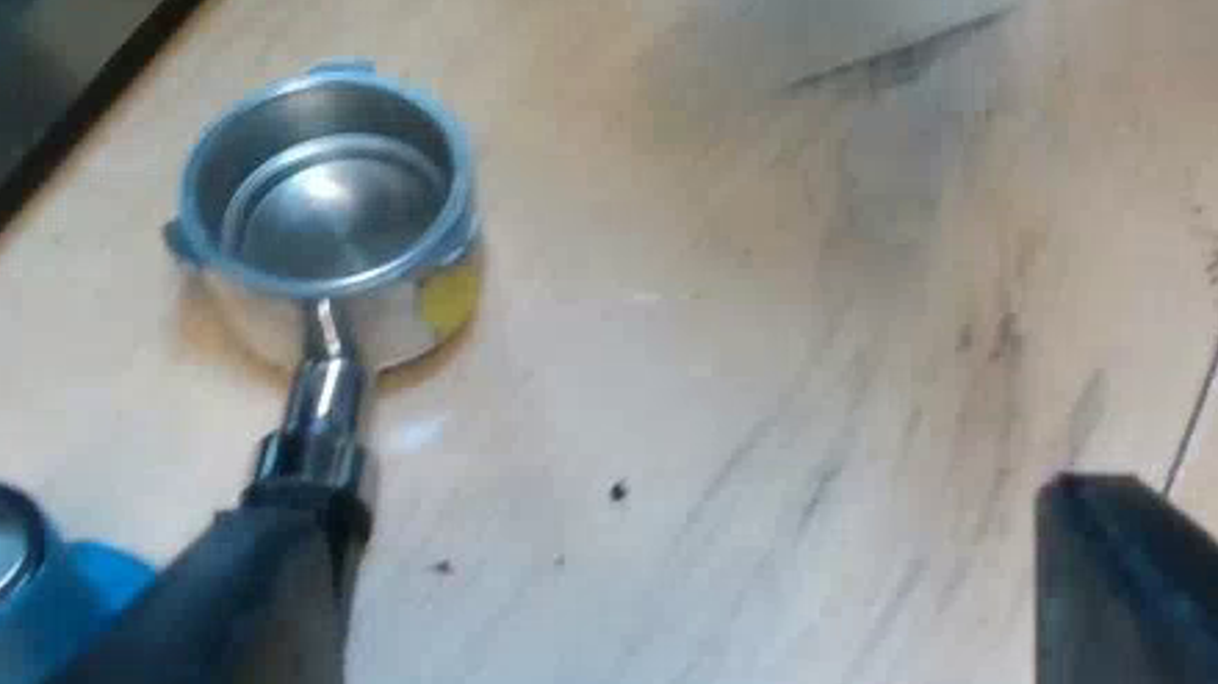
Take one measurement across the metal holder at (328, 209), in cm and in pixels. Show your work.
Actual span ≈ 6.1 cm
Edges: (181, 204), (442, 343)
Apparent span = sqrt((442 - 181)^2 + (343 - 204)^2) = 296 px
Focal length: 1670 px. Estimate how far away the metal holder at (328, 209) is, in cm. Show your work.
Depth = focal length * actual span / apparent span = 1670 * 6.1 / 296 = 34.4 cm
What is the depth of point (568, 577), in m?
0.339
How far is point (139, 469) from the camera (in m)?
0.346
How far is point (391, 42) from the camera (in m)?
0.411
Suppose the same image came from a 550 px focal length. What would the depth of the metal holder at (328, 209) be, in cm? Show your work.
Depth = focal length * actual span / apparent span = 550 * 6.1 / 296 = 11.3 cm
